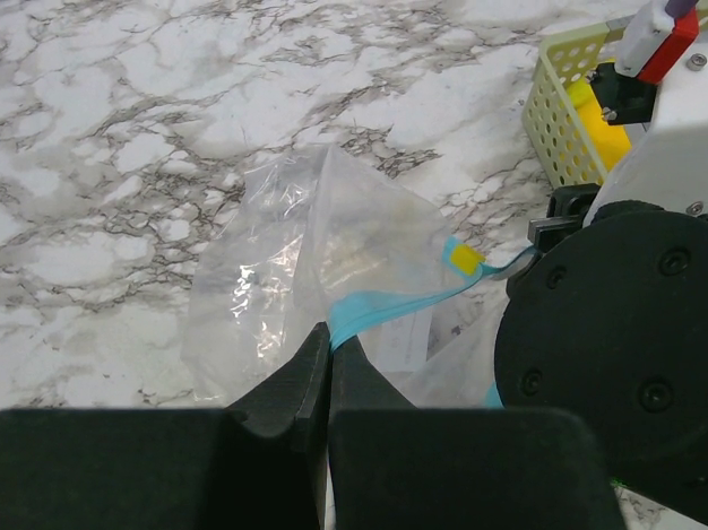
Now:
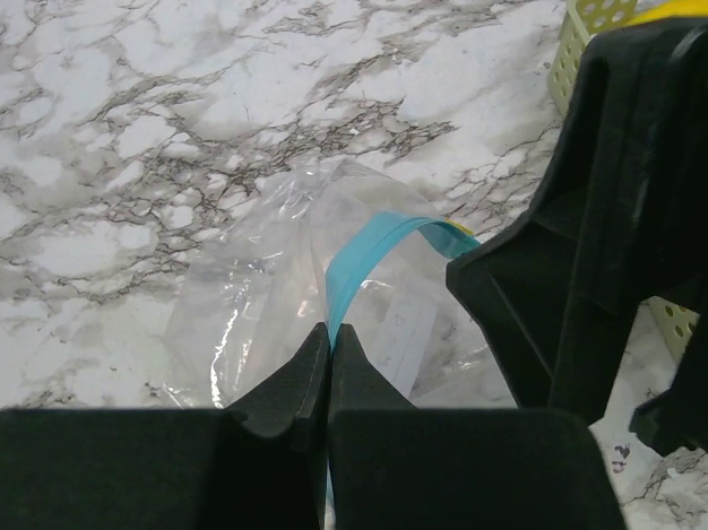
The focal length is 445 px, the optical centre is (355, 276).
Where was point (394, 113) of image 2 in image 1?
[382, 140]
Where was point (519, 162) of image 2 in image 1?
[497, 188]
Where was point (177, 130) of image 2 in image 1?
[175, 148]
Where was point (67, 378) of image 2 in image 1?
[58, 384]
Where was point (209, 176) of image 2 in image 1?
[206, 193]
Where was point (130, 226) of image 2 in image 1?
[127, 238]
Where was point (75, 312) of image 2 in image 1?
[69, 320]
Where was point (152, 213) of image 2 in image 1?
[149, 225]
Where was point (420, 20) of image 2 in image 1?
[407, 57]
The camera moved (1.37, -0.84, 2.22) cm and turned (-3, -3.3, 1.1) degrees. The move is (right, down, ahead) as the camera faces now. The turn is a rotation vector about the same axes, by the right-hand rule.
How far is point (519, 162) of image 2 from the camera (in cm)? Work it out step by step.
Same point in image 1: (497, 188)
Lens distortion: small
Without the rotation = (497, 188) rotated by (3, 3.3, -1.1) degrees = (526, 158)
Parallax in x = 526 - 519 = 7 px, too small to triangulate
Depth by eye ≈ 37.6 cm
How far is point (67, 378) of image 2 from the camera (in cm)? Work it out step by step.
Same point in image 1: (58, 384)
Lens distortion: small
Without the rotation = (58, 384) rotated by (3, 3.3, -1.1) degrees = (99, 361)
Parallax in x = 99 - 67 = 32 px
Pixels from centre = 99 - 355 = -256 px
Depth = (focal length × move right - pixels from centre × move ahead) / parallax = (445 × 1.37 - (-256) × 2.22) / 32 = (609.65 - (-568.32)) / 32 = 1177.97 / 32 = 36.8 cm
